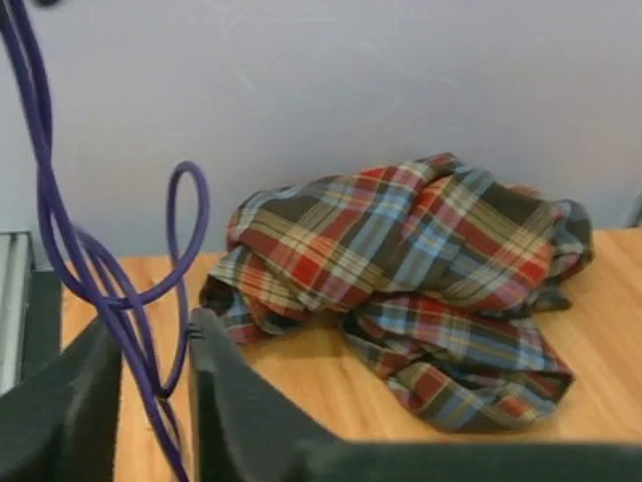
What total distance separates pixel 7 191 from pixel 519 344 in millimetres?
501

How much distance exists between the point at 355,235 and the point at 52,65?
0.311 m

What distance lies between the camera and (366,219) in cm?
60.2

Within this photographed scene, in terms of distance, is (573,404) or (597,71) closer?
(573,404)

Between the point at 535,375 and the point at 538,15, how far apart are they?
1.109ft

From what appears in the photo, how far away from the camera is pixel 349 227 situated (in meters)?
0.600

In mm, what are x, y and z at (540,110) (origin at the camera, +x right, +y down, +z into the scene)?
(223, -137, 775)

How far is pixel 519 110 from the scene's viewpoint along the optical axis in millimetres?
768

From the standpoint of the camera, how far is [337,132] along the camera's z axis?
2.375ft

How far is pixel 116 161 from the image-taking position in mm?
674

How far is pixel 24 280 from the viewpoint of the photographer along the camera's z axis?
2.128 ft

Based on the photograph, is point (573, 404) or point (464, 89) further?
point (464, 89)

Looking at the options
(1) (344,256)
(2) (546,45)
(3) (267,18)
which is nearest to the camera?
(1) (344,256)

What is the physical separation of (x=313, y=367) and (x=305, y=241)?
0.382 ft

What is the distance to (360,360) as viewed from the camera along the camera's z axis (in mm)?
638

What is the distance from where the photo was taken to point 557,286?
2.416 ft

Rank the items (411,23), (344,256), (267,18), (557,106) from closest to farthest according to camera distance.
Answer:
(344,256), (267,18), (411,23), (557,106)

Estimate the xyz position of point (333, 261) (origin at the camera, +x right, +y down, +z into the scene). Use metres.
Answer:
(0.007, 0.017, 0.584)

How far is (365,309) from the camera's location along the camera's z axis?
62.1 cm

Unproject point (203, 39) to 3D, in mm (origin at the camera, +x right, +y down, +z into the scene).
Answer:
(-108, -184, 619)

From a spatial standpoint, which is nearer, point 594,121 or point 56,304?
point 56,304

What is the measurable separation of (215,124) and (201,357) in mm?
591

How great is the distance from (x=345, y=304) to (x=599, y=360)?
0.824 ft
